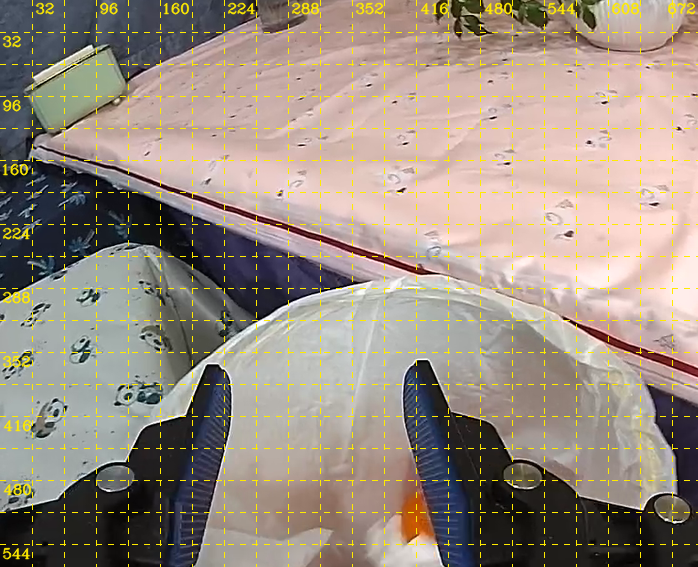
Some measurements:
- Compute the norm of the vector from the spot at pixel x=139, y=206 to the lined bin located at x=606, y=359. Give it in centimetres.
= 78.6
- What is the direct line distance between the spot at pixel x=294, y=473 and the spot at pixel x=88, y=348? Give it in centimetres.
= 18.8
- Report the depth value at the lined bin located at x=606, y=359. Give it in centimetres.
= 22.3
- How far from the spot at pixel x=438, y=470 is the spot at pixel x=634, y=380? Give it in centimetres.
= 16.9
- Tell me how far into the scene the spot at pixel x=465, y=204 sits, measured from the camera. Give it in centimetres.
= 32.7
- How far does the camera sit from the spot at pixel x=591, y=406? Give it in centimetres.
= 23.5
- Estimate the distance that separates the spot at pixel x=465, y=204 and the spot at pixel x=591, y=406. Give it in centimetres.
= 15.3
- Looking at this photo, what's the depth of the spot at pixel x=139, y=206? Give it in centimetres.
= 82.4
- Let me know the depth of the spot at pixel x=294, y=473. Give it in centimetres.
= 35.3
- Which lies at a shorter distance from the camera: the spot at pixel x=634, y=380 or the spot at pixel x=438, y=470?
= spot at pixel x=438, y=470
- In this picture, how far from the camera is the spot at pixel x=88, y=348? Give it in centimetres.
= 37.2
